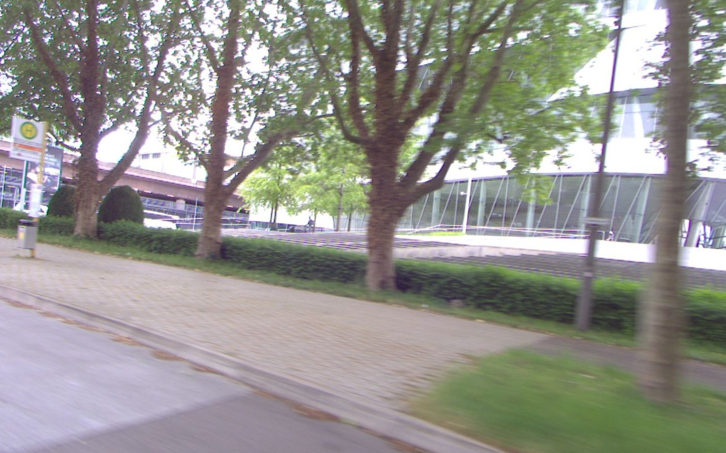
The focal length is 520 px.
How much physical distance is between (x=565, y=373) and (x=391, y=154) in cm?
949

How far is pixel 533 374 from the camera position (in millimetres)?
5963

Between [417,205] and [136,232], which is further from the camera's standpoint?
[136,232]

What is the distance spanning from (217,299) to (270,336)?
11.4 feet

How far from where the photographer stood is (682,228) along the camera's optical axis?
18.0ft

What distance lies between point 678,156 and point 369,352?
4.03 m

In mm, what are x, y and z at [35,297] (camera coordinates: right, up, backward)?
(-5160, -1073, -7965)

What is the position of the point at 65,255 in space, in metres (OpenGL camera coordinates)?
(-9.36, -0.89, -16.03)

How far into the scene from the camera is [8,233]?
2349 cm

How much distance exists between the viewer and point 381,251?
589 inches

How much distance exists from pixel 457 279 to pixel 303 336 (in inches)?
321

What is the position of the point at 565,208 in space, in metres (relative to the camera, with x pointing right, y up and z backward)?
(24.02, 2.00, -63.22)

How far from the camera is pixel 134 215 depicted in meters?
23.6

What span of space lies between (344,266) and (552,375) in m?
10.4

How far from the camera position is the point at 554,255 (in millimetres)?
25451

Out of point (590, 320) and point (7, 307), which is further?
point (590, 320)

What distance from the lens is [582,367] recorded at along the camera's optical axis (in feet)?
23.6

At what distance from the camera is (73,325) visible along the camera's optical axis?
276 inches

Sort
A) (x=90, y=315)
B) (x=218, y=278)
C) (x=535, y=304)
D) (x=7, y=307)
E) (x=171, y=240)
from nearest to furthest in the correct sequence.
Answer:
(x=90, y=315) → (x=7, y=307) → (x=535, y=304) → (x=218, y=278) → (x=171, y=240)

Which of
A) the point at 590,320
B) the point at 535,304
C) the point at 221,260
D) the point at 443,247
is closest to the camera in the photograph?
the point at 590,320

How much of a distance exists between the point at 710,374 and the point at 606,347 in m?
1.93

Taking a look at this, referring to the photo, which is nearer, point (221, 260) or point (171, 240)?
point (221, 260)

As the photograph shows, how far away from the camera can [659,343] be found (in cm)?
562
